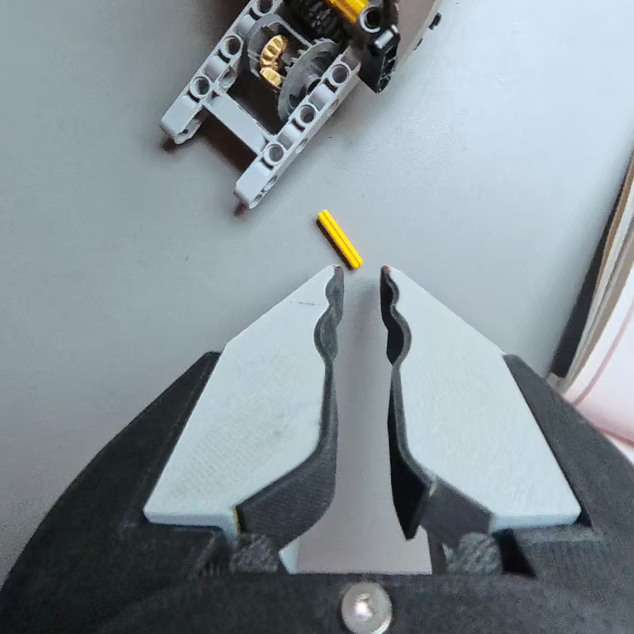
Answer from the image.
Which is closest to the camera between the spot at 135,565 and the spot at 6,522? The nearer one is the spot at 135,565.
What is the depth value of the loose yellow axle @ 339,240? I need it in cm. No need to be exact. Approximately 15 centimetres.
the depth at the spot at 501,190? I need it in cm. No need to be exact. Around 15 centimetres.
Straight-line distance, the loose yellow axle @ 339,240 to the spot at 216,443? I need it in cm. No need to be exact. Approximately 9 centimetres.
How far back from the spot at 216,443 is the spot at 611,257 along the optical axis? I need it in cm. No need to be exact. It's 6 centimetres deeper.
